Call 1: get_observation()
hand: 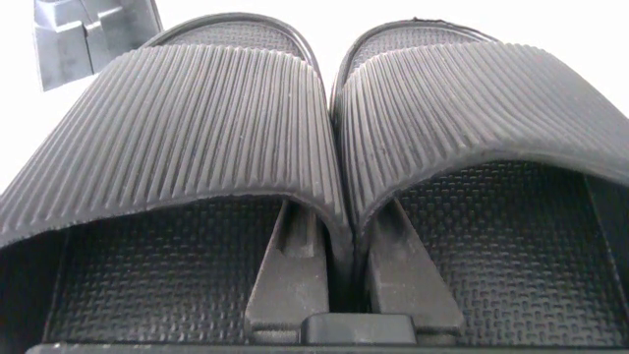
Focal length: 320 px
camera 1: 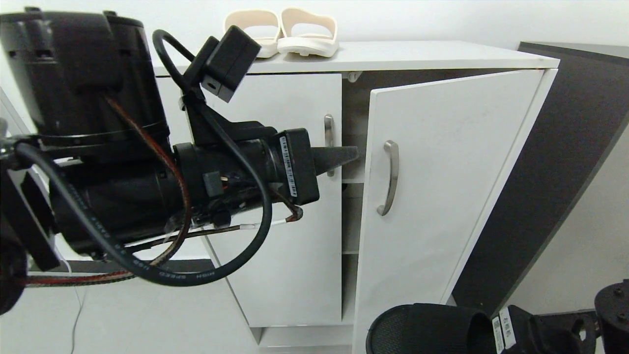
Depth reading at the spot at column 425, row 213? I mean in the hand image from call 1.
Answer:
10.5 cm
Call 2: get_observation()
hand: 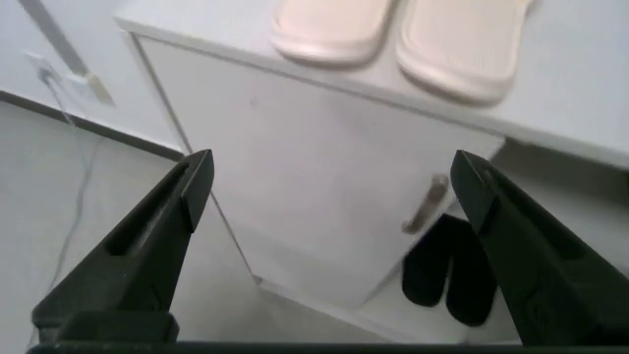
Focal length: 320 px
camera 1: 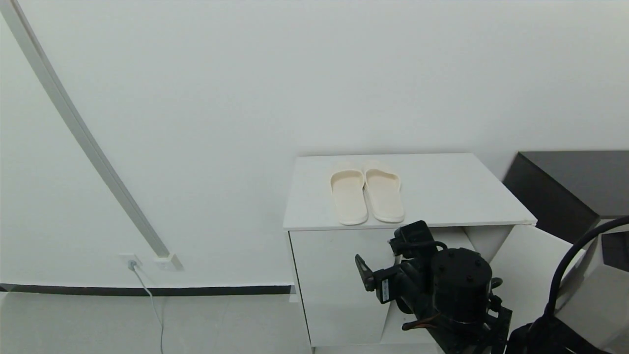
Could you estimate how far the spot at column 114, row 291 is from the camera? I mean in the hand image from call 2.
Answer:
6.4 cm
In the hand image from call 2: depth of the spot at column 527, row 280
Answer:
8.1 cm
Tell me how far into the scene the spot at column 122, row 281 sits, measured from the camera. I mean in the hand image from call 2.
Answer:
6.6 cm
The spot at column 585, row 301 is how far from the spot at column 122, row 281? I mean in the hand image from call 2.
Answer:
9.5 cm
